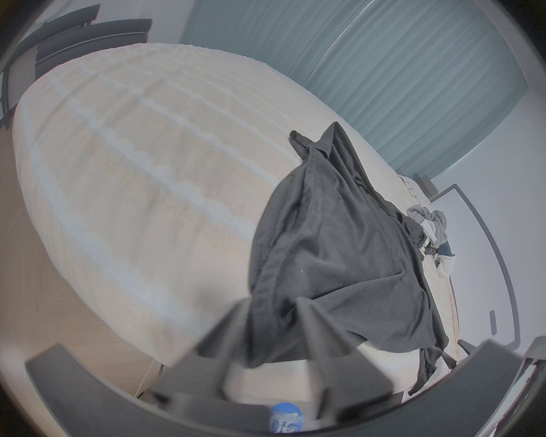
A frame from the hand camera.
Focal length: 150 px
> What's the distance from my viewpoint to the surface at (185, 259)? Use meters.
0.092 m
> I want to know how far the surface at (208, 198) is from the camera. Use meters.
0.122 m
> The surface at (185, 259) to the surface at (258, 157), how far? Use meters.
0.140 m
